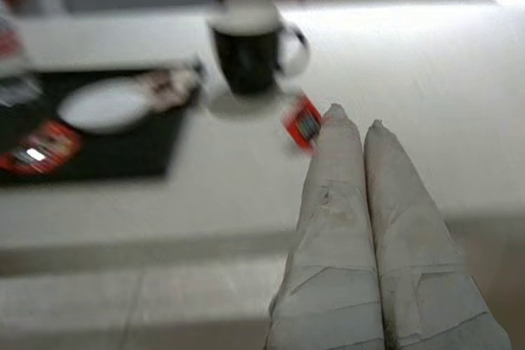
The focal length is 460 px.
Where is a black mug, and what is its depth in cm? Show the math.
Position in the image: (250, 29)
Opposite edges: (223, 73), (281, 18)
Apparent size = sqrt((281 - 223)^2 + (73 - 18)^2) = 80 px
Actual size: about 9.8 cm
Distance = focal length * actual size / apparent size = 460 * 9.8 / 80 = 56.4 cm
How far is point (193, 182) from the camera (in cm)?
44.9
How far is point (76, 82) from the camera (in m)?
0.604
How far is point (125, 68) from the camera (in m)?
0.629
